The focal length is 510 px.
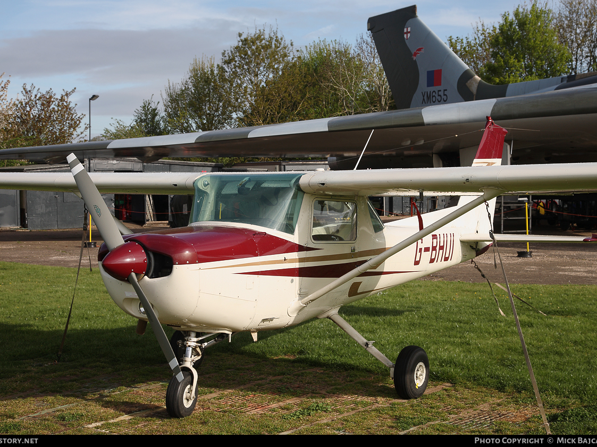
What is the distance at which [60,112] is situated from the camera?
140 feet

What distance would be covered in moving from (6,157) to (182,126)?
33138mm

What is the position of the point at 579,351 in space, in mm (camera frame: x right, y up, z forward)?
(3508, -1595, 6359)

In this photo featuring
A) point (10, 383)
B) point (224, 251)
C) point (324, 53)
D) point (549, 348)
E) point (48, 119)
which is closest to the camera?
point (224, 251)

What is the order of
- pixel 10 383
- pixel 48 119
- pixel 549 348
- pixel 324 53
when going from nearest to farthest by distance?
pixel 10 383 < pixel 549 348 < pixel 48 119 < pixel 324 53

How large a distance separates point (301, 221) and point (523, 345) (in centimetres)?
223

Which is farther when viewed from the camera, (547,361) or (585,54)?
(585,54)

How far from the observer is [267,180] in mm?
5090

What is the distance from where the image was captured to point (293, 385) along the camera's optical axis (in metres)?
5.41

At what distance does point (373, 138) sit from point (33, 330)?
1058 cm

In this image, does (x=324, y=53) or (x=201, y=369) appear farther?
(x=324, y=53)

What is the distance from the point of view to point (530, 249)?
1832cm

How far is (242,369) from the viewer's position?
599 centimetres

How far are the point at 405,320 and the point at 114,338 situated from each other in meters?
4.40

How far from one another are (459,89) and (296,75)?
29848mm

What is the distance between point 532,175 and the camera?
423 centimetres

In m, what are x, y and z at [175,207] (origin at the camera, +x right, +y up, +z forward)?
(-5.52, 0.73, 22.56)

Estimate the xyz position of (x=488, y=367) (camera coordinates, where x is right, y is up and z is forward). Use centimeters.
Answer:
(215, -163, 576)

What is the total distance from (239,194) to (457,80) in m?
14.9

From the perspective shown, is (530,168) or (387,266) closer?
(530,168)

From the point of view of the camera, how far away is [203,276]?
404 cm

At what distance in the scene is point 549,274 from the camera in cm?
1273

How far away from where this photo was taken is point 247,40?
45.2m
